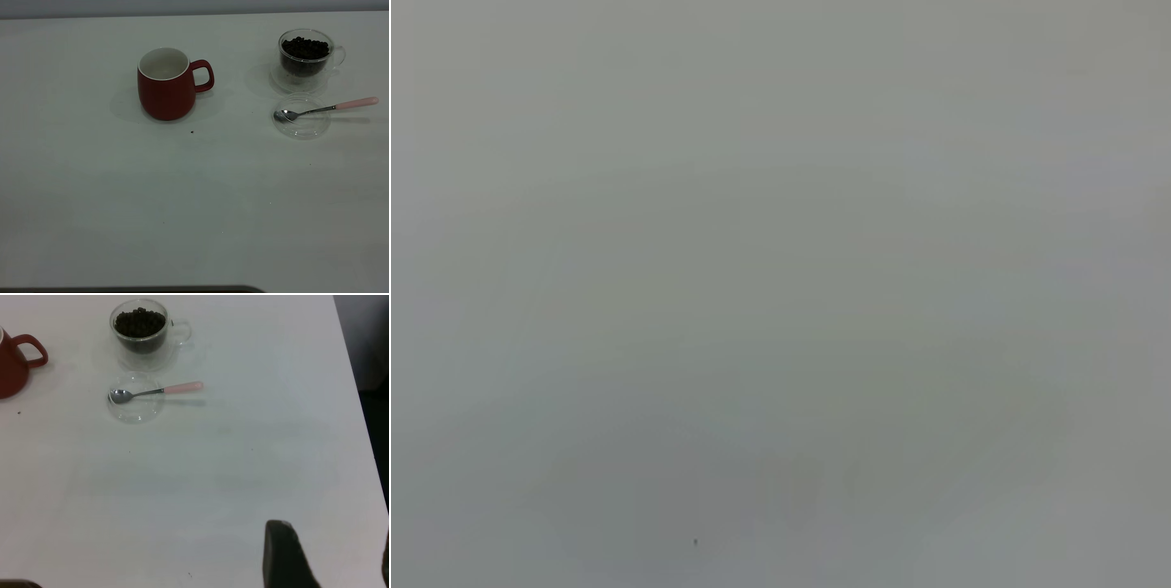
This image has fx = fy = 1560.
[request] How far off is the worktop at (565, 307) from whoever took this picture?
[reply] 51.8 cm.
[request] Could you tell me how far apart the worktop at (565, 307) and pixel (1098, 162) really are?
[reply] 19.2 cm.
[request] What's the z-distance of pixel (675, 555) from the camera?
[reply] 47.7 cm.
[request] Determine the distance from pixel (828, 341) to pixel (708, 174).
[reply] 7.7 cm.
[request] Let me check the distance from pixel (935, 518) to pixel (415, 561).
[reply] 16.1 cm.
[request] What's the distance from my viewpoint to pixel (828, 341)?
[reply] 51.4 cm.
